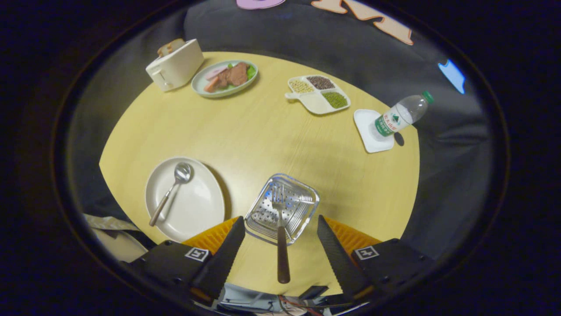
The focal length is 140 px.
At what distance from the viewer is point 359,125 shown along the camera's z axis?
13.01 inches

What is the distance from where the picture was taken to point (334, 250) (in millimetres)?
89

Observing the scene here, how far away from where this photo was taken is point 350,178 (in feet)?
1.00

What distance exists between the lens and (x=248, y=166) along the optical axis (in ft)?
0.96

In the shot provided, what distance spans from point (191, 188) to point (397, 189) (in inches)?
20.58

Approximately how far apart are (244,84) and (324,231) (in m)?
0.39

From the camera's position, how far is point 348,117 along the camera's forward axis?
1.132 ft

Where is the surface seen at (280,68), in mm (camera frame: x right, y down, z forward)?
(-9, -365, 382)

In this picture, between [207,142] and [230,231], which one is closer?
[230,231]

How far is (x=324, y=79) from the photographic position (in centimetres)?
36.2

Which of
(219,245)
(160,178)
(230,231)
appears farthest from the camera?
(160,178)

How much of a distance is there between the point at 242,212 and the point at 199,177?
0.404 ft

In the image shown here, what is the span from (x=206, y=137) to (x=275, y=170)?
18.8cm

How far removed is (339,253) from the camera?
0.08m

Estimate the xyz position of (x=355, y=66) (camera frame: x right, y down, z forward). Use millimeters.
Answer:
(251, -389, 340)

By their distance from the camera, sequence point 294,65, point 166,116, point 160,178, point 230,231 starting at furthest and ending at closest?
point 294,65, point 166,116, point 160,178, point 230,231

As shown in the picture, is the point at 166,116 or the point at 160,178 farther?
the point at 166,116

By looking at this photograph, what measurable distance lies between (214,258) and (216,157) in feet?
0.86

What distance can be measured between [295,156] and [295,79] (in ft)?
0.87

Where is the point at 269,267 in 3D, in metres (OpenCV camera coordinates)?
(-0.031, 0.263, 0.238)

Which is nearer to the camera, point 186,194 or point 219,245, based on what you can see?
point 219,245

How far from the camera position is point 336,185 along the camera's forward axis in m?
0.30

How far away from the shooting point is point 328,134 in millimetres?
326
